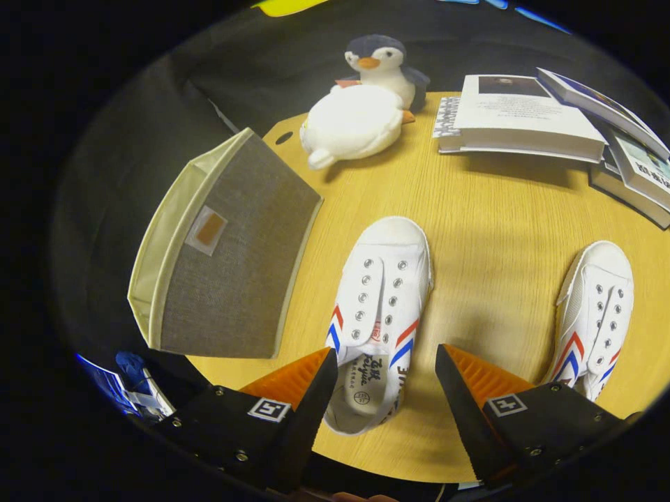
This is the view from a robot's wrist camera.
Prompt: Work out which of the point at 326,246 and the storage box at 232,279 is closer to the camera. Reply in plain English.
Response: the storage box at 232,279

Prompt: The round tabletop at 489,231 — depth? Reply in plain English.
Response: 0.201 m from the camera.

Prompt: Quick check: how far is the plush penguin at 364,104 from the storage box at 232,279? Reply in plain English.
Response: roughly 0.298 m

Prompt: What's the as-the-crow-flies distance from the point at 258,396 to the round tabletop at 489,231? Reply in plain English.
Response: It comes to 0.255 m.

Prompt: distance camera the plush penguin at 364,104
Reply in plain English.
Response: 0.255 m, roughly.

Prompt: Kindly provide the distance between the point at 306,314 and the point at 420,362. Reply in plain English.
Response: Around 0.156 m, point to point.

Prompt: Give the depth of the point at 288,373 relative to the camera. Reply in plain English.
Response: Maybe 0.107 m.

